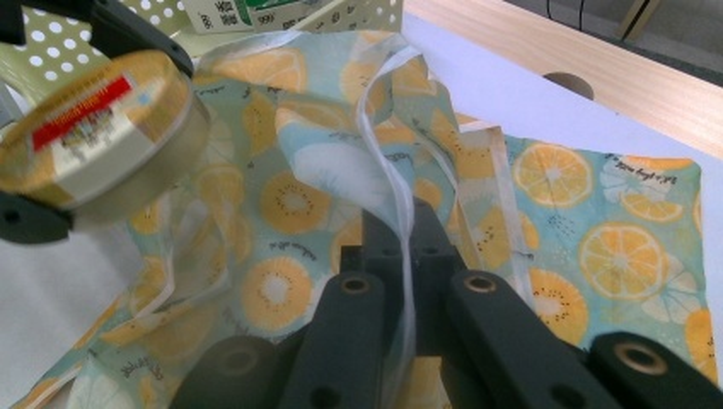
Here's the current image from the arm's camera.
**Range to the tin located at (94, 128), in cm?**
11.5 cm

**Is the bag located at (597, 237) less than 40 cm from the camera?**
Yep

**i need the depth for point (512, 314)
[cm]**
6.2 cm

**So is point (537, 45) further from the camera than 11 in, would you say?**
Yep

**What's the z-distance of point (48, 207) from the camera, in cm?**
10.8 cm

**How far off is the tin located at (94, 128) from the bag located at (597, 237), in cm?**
26.9 cm

